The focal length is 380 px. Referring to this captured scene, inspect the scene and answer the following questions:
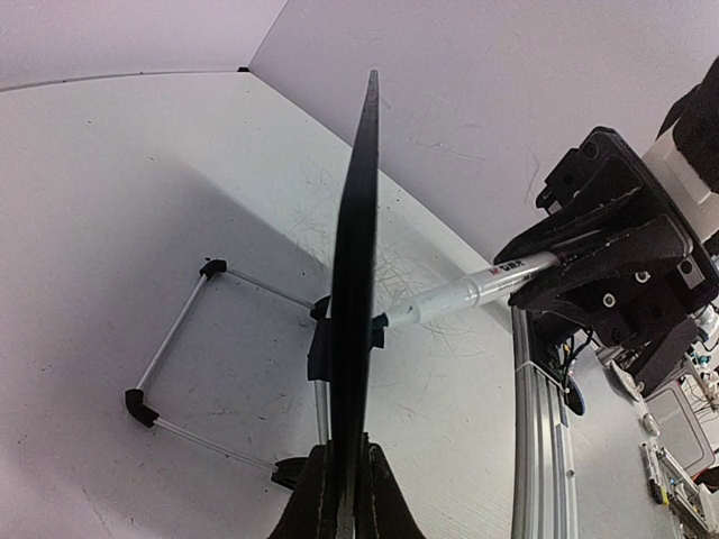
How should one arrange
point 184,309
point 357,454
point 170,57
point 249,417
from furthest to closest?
point 170,57 → point 184,309 → point 249,417 → point 357,454

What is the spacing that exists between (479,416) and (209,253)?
0.325 metres

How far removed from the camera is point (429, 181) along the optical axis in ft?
2.416

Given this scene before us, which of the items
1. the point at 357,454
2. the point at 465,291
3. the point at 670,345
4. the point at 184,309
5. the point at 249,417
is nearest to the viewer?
the point at 357,454

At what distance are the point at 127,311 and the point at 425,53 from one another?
66.5cm

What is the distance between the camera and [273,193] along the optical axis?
17.98 inches

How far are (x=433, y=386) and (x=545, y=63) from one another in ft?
1.974

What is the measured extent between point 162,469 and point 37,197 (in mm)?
240

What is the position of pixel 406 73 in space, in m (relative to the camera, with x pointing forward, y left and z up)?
(0.671, -0.108, 0.364)

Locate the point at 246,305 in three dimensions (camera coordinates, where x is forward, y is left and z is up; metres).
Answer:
(0.309, 0.086, -0.036)

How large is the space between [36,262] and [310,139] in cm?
51.0

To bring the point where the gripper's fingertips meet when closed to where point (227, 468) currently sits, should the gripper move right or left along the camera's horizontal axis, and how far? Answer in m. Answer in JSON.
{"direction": "left", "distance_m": 0.076}

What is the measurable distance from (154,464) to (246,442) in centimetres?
6.4

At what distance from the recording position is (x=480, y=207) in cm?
72.3

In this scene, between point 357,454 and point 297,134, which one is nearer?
point 357,454

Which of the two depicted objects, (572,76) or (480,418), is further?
(572,76)

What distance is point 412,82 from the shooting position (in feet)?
2.209

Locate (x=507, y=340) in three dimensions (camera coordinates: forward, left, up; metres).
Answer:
(0.547, -0.242, -0.120)

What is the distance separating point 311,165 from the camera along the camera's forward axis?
1.869 ft

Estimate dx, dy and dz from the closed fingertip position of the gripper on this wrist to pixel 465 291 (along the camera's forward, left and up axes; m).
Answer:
(0.013, -0.033, 0.044)

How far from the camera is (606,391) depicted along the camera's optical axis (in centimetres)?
65.6

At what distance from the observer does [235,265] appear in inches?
13.19

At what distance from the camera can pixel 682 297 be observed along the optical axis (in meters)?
0.129

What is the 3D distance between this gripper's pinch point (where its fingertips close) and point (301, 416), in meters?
0.185

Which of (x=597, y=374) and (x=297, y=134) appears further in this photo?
(x=597, y=374)

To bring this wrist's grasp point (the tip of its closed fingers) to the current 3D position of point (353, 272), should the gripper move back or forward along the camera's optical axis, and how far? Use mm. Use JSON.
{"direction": "back", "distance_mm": 38}

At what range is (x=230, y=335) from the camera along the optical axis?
0.918ft
